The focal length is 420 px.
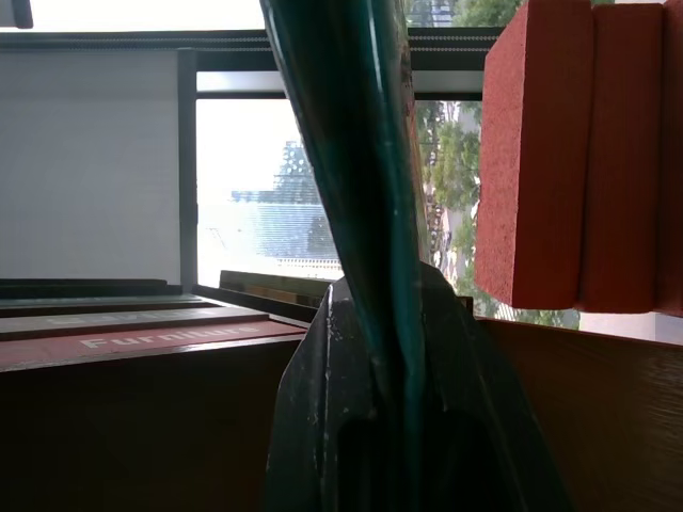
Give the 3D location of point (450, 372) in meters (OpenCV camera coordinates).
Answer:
(0.016, 0.017, 0.062)

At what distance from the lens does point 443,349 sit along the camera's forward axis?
6.5cm

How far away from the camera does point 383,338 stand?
0.208 feet

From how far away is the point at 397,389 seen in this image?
6.3 centimetres

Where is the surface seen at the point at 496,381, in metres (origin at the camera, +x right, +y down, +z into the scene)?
(0.023, 0.019, 0.063)

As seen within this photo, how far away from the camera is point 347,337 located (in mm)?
68

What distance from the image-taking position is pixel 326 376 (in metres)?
0.063

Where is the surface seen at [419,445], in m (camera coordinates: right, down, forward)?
(0.012, 0.028, 0.062)

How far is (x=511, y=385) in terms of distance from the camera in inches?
2.45

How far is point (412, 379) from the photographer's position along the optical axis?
0.208 feet

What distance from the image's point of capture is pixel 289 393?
61 mm

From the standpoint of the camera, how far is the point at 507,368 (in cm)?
6.5
